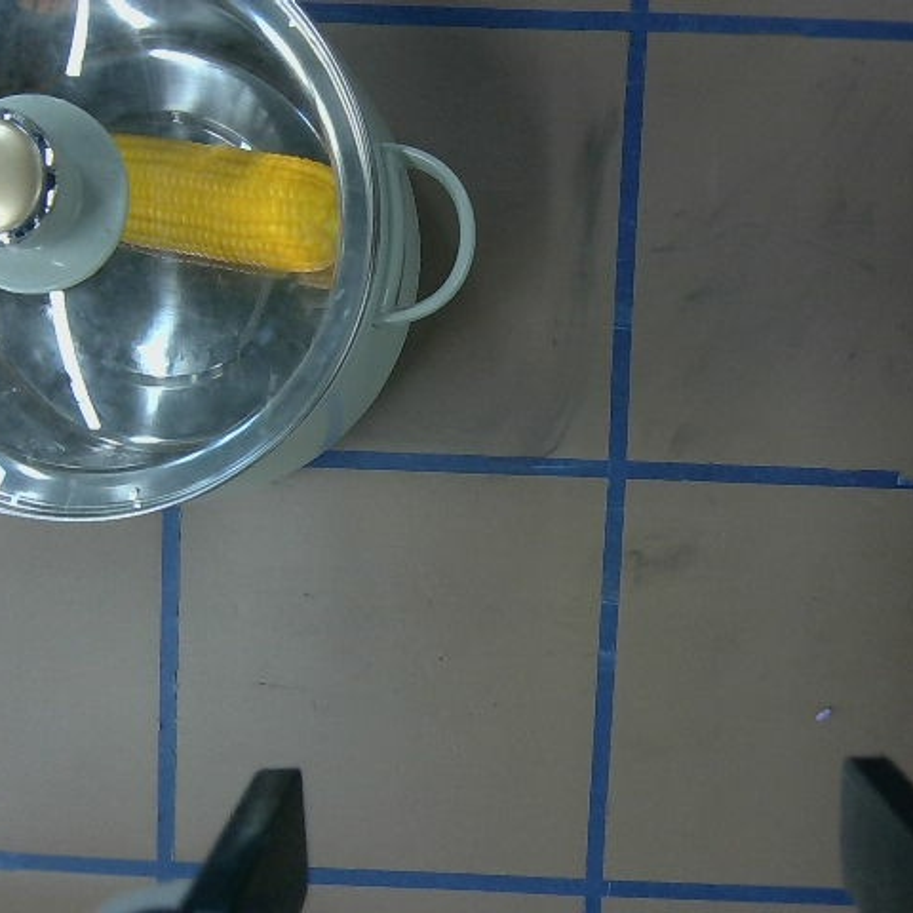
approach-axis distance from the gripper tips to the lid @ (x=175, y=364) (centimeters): 27.9
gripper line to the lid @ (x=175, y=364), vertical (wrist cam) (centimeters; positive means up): +7.8
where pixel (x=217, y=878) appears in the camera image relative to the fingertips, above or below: below
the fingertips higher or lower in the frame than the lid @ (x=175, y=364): lower
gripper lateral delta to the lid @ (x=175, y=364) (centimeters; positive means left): +17.2
